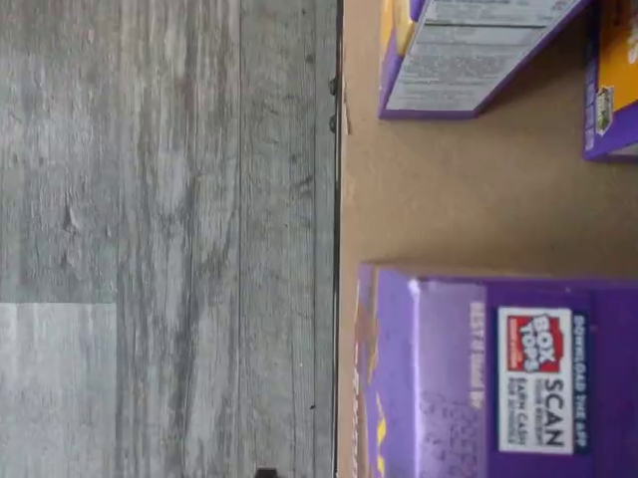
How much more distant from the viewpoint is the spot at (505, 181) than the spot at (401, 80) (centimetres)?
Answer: Close to 7 cm.
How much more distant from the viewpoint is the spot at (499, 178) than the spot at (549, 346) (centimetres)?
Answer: Close to 20 cm.
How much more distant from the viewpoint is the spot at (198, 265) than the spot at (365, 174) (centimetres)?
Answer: Close to 7 cm.
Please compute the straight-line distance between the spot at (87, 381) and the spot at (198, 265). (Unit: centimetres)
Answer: Approximately 10 cm.
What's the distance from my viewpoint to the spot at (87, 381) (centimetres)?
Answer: That's 38 cm.
